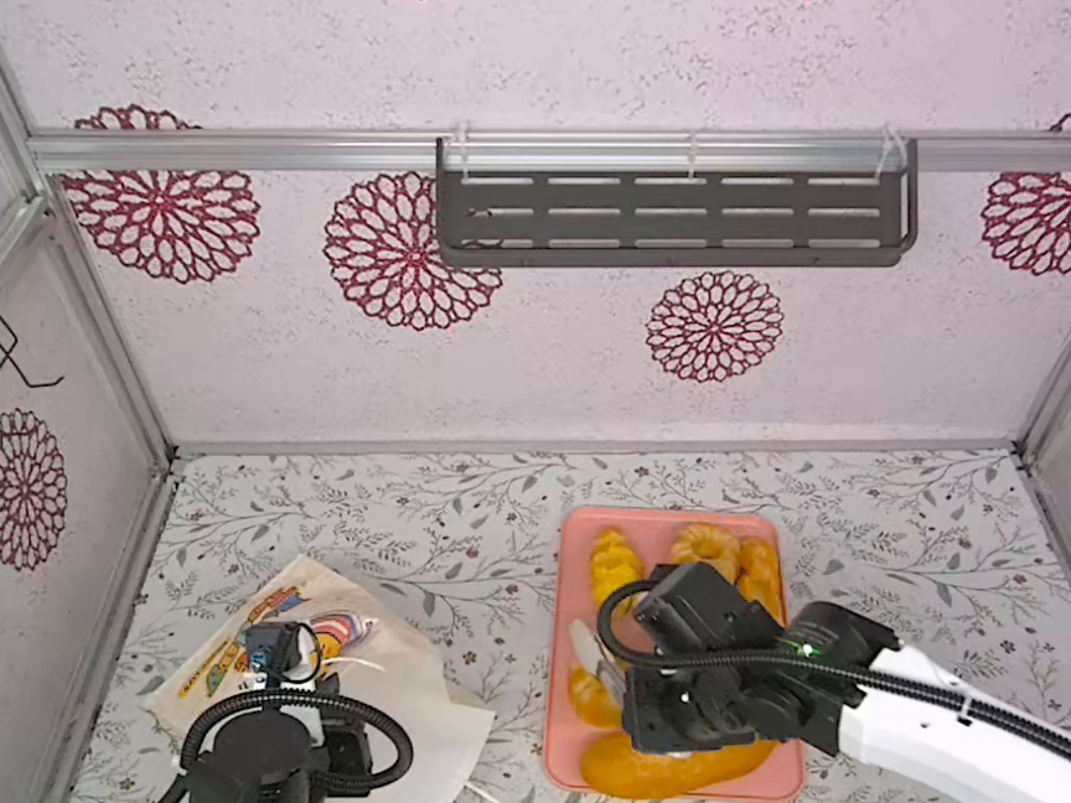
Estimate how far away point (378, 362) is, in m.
1.177
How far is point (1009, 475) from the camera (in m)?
1.226
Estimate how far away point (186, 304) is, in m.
1.107
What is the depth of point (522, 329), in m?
1.145
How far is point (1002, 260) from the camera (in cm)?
107.8
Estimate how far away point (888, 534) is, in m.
1.156
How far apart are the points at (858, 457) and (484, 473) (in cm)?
50.2
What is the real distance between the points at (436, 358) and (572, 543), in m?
0.295
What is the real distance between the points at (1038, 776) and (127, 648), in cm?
93.7
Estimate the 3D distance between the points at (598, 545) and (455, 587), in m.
0.177
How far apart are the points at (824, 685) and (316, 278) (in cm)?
80.3
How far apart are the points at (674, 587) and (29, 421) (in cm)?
76.9
